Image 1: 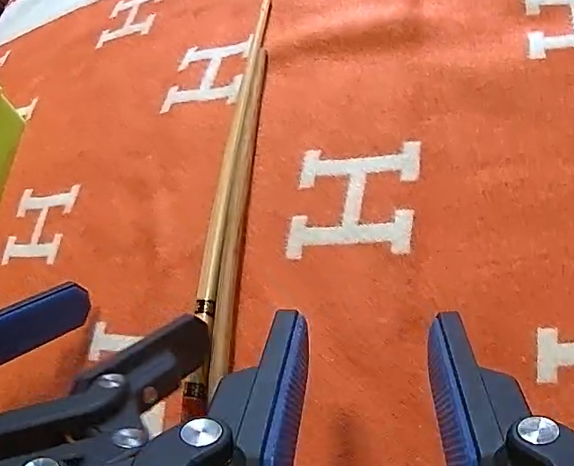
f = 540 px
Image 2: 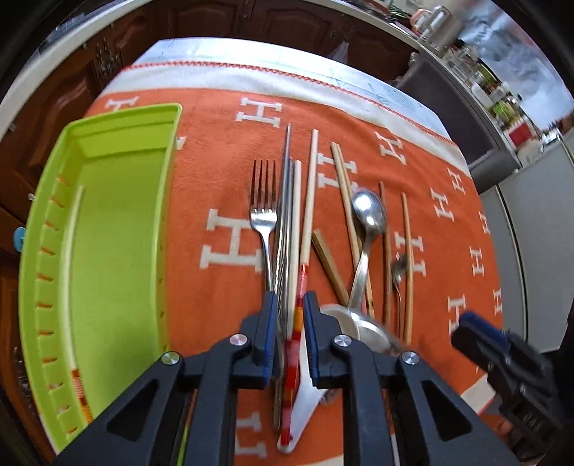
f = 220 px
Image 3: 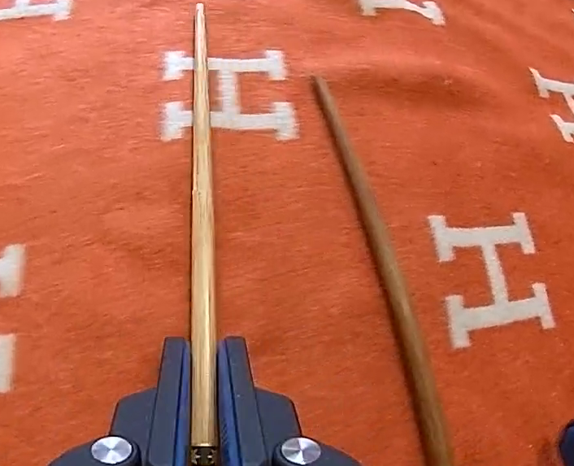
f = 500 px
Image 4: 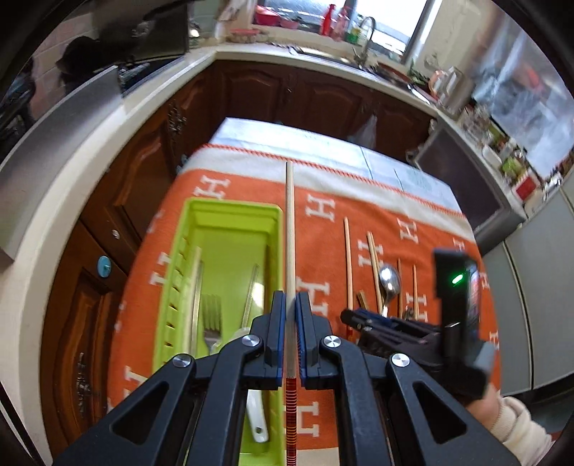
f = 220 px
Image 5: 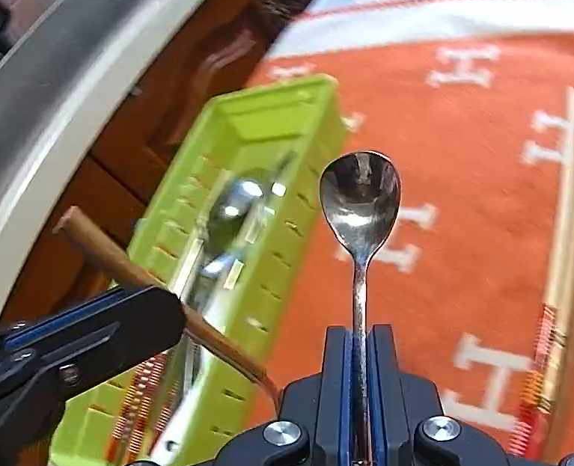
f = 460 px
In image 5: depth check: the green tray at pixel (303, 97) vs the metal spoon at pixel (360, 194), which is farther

the green tray

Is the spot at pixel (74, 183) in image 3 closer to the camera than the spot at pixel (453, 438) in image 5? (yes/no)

no

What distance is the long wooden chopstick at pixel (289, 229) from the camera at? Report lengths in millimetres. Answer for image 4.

144 mm

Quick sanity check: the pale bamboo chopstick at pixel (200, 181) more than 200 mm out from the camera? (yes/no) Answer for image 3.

no

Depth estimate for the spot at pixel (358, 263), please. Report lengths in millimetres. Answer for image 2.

175 mm

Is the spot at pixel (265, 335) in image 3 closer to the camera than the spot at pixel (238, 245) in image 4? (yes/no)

yes

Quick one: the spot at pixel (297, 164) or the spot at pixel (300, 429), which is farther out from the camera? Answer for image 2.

the spot at pixel (297, 164)

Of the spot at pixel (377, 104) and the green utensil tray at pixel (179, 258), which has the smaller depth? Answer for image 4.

the green utensil tray at pixel (179, 258)

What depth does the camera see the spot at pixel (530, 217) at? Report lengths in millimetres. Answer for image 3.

178 mm

